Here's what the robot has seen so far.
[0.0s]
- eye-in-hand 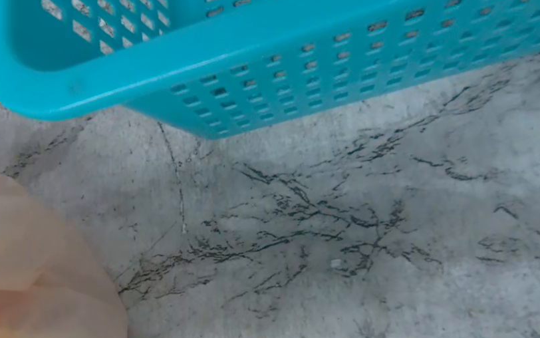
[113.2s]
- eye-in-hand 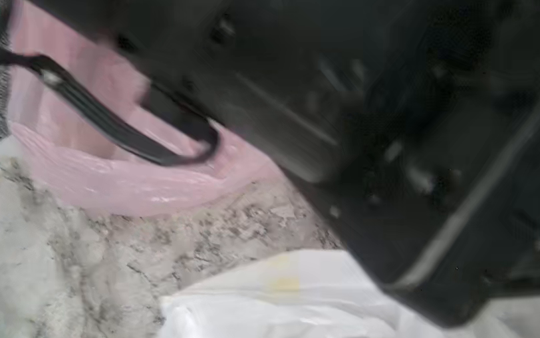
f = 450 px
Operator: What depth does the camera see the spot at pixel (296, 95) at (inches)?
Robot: Around 3.5 inches.
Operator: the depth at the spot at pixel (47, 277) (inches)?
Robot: Around 15.4 inches.
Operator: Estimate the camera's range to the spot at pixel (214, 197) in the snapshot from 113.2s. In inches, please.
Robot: Around 16.2 inches.
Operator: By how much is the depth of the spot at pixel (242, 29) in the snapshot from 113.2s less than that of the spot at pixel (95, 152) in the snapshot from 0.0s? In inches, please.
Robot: 6.3 inches.
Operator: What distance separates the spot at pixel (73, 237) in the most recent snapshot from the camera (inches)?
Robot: Around 16.3 inches.
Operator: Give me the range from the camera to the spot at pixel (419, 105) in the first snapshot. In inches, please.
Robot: Around 8.4 inches.
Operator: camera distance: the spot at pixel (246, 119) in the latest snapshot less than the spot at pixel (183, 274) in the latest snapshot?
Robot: Yes.
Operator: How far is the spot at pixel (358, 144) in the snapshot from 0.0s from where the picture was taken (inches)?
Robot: Around 8.3 inches.
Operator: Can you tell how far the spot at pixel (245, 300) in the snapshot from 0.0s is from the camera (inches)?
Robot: Around 7.7 inches.
